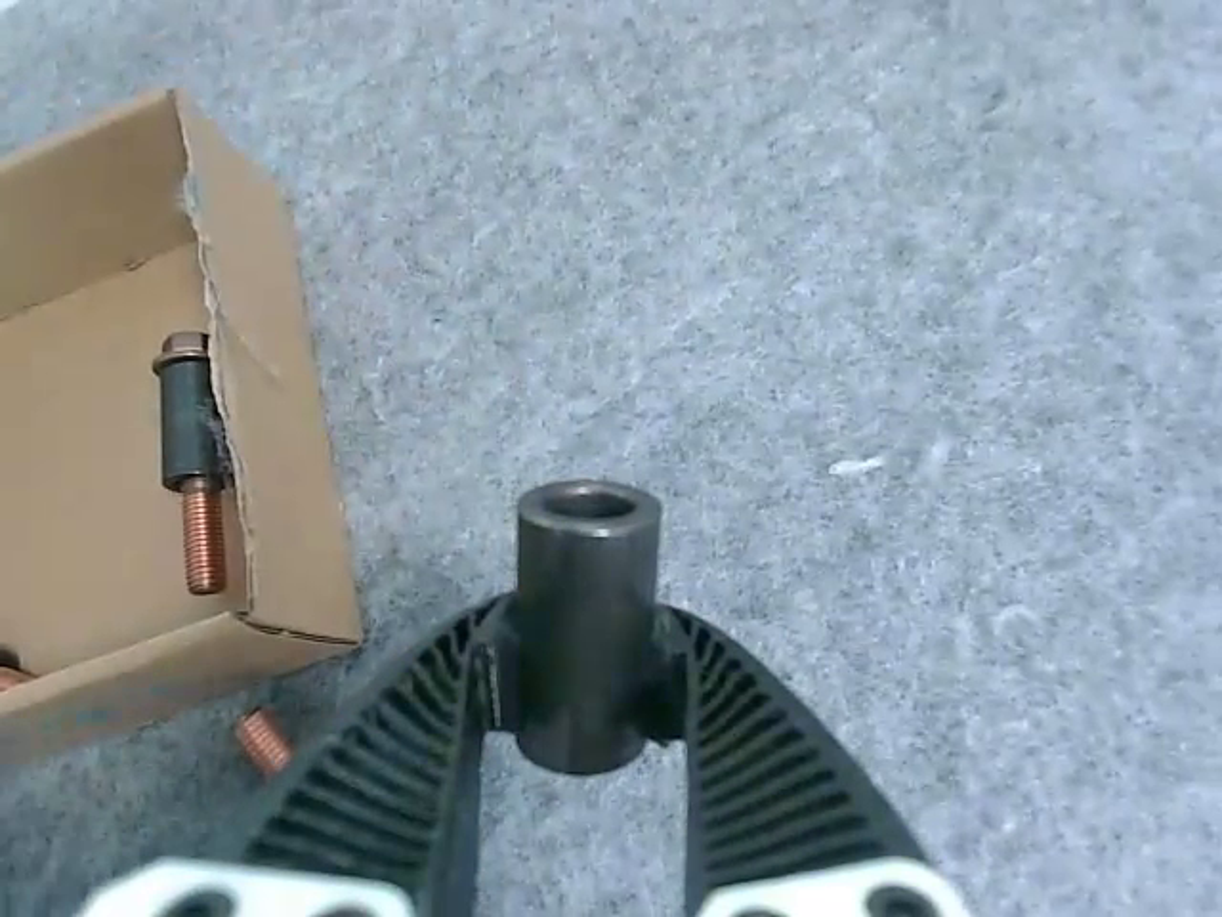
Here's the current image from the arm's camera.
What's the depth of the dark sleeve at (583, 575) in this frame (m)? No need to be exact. 0.11 meters
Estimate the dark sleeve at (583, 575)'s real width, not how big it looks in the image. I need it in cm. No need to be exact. 2 centimeters
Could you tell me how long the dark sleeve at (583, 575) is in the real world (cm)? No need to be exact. 4 centimeters
